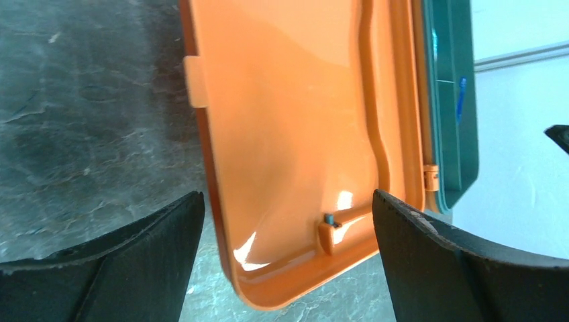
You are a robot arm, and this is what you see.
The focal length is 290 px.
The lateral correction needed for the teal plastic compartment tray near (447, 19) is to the right.
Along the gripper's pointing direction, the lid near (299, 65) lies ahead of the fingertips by 7.3 centimetres.
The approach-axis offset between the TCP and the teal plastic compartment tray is 23.2 centimetres.
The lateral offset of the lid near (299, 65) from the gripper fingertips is 0.9 centimetres right.
